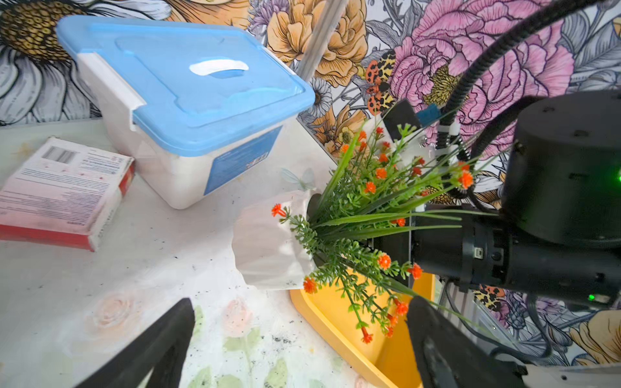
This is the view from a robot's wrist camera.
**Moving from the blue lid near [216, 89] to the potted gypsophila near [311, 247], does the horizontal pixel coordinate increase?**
yes

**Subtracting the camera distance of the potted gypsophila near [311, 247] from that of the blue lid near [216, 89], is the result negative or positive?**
positive

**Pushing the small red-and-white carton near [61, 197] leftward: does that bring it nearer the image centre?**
no

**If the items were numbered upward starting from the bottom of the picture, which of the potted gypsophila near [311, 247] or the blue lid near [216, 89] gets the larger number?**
the blue lid

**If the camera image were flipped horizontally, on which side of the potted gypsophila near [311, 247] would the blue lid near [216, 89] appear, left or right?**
right

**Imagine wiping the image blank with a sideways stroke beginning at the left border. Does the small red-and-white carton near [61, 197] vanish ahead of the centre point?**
yes

